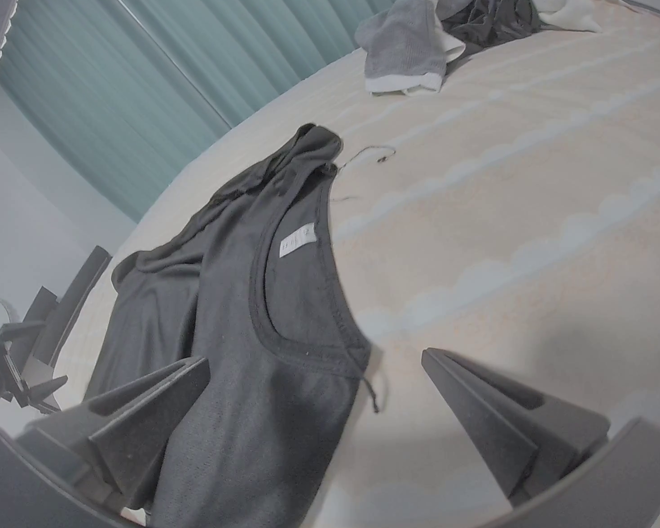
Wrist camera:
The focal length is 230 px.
Question: Is it the case that the spot at pixel <191, 209> lies farther from the camera than the spot at pixel <350, 164>? Return a boolean.
Answer: true

Question: Estimate the camera's range to the spot at pixel <313, 458>. Report lengths in inches. Roughly is fine. Just the number.
Answer: 3

Question: From the camera, how far is the spot at pixel <306, 46>, in inches? Roughly is fine. Just the number.
Answer: 41

